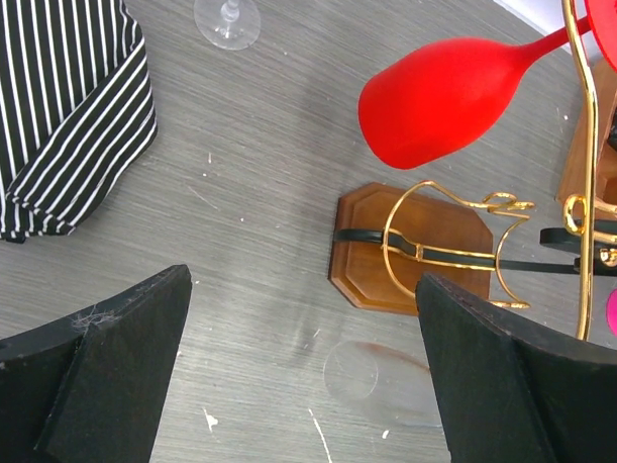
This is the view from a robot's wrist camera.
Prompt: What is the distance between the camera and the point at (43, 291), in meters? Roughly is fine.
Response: 0.32 meters

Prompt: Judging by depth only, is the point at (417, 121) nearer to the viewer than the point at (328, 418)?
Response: Yes

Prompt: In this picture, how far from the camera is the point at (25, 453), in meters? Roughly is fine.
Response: 0.07 meters

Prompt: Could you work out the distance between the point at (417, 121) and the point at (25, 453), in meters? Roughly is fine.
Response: 0.27 meters

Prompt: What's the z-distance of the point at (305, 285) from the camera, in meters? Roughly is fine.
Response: 0.41 meters

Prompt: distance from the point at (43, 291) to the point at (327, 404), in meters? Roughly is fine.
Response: 0.28 meters

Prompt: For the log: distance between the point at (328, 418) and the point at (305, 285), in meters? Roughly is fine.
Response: 0.14 meters

